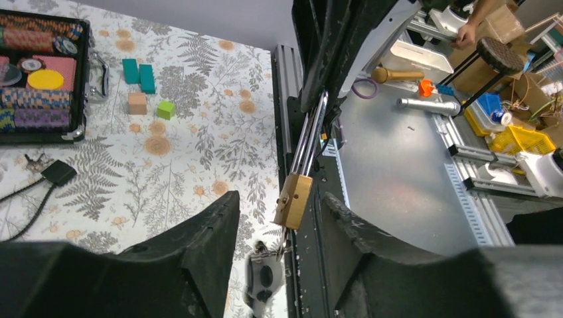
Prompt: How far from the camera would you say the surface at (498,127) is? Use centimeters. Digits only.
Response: 237.1

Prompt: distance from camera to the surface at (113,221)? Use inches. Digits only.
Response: 17.1

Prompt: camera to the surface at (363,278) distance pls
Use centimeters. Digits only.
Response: 6.9

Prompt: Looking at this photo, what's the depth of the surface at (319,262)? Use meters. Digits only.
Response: 0.509

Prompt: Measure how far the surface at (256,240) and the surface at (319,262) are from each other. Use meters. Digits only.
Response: 0.119

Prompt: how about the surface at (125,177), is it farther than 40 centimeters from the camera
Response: Yes

